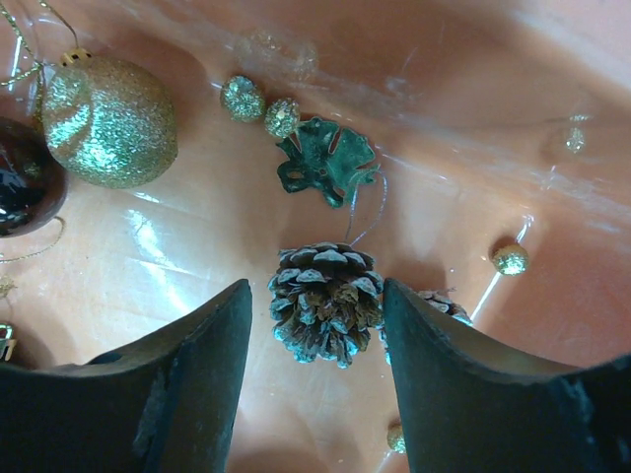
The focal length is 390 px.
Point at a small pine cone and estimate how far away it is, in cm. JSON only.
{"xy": [325, 286], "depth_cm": 13.8}
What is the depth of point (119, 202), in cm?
15.1
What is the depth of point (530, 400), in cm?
4.7
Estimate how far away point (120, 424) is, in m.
0.055
